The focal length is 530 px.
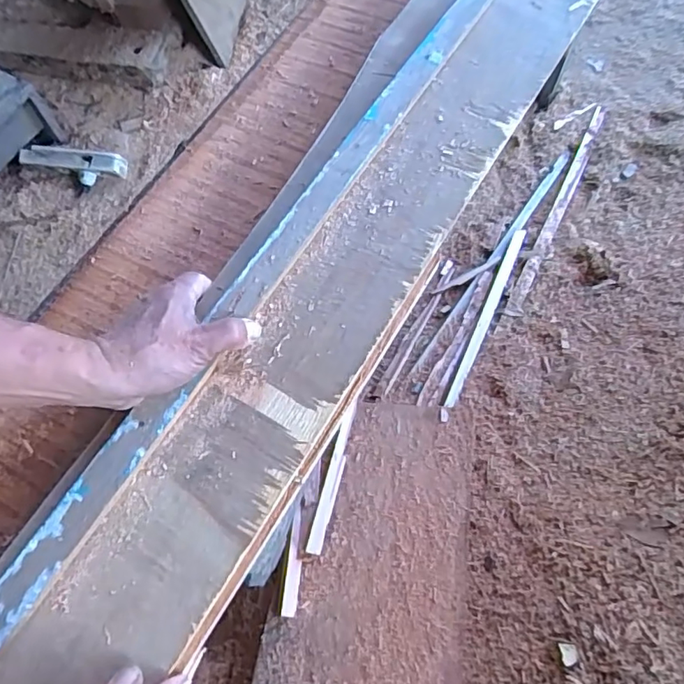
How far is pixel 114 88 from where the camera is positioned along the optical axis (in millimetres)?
1290

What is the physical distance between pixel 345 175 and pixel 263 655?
606 mm

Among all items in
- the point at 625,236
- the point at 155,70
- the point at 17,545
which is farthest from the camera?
the point at 155,70

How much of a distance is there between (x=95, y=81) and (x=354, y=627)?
1315 mm

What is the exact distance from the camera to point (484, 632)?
0.668 meters

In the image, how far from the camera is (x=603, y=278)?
97.5cm

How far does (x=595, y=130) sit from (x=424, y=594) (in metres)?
1.030

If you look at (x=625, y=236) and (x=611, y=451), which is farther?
(x=625, y=236)

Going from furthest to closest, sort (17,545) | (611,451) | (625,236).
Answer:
1. (625,236)
2. (611,451)
3. (17,545)

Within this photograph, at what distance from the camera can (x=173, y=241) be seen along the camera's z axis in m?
0.518

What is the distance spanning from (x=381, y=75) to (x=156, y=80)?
35.53 inches

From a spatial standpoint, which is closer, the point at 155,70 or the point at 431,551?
the point at 431,551

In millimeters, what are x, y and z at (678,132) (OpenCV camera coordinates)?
(718, -448, 1142)

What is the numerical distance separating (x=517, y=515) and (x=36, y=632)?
0.588 metres

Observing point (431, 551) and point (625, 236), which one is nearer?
point (431, 551)

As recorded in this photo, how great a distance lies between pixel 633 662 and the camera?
574 mm

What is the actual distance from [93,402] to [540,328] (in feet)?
2.558

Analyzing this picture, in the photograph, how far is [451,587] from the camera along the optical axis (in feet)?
2.280

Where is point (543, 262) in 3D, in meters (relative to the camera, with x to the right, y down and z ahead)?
(0.386, -0.153, 1.023)

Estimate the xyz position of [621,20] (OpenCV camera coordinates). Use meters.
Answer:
(0.681, -0.783, 1.301)

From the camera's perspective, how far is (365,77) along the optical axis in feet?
1.802

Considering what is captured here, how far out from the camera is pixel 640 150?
1137 millimetres

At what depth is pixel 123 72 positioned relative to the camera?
124.5 centimetres
